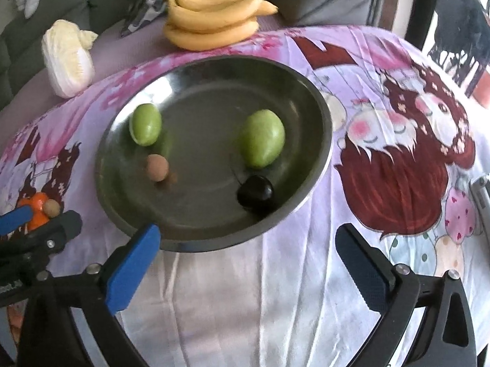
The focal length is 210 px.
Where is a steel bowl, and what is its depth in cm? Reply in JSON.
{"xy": [325, 133], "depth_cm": 16.7}
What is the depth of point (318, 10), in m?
0.339
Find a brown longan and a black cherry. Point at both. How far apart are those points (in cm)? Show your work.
Brown longan: pixel (157, 168), depth ≈ 18.7 cm
Black cherry: pixel (255, 193), depth ≈ 15.9 cm
Difference in the image plane ≈ 9.2 cm
Depth difference = 18.7 − 15.9 = 2.8 cm
Straight-line distance = √(difference in the image plane² + depth difference²) = √(9.2² + 2.8²) = 9.6 cm
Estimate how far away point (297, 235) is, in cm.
15.6
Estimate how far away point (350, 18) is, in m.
0.368
